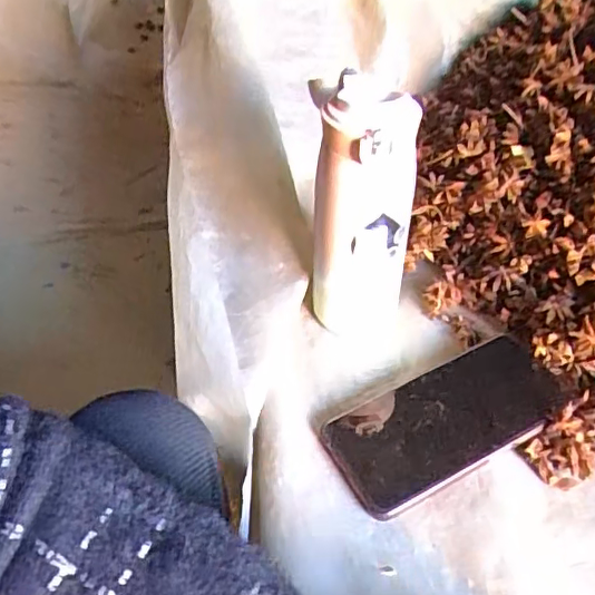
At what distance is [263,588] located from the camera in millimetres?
275

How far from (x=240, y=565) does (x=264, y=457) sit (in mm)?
140

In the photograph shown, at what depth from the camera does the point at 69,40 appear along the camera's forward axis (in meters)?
1.583

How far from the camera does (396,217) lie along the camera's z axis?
1.402ft

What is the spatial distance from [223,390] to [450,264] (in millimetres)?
245

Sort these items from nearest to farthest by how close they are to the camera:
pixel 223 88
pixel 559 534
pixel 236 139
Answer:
pixel 559 534 < pixel 236 139 < pixel 223 88

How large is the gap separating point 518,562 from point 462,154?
338 millimetres

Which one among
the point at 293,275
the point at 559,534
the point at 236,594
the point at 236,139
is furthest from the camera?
the point at 236,139

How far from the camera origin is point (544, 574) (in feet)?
1.189

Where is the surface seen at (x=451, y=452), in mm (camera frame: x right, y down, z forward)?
(102, 103, 418)

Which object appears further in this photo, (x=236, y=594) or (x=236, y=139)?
(x=236, y=139)

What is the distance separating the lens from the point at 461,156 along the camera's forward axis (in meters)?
0.556

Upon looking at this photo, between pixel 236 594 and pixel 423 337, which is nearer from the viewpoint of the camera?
pixel 236 594

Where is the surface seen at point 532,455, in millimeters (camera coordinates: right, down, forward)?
(154, 104, 416)

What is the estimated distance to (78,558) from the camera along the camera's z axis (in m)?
0.258

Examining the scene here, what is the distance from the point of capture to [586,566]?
37.1 centimetres

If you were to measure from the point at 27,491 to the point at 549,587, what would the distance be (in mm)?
284

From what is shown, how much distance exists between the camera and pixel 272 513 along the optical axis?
0.393 m

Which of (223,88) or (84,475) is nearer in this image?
(84,475)

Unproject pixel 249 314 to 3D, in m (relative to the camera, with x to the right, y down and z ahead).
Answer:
(-0.037, 0.013, 0.482)

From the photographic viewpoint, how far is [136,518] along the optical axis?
27.6 cm

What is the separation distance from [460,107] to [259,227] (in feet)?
0.851

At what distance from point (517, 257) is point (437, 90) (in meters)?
0.284
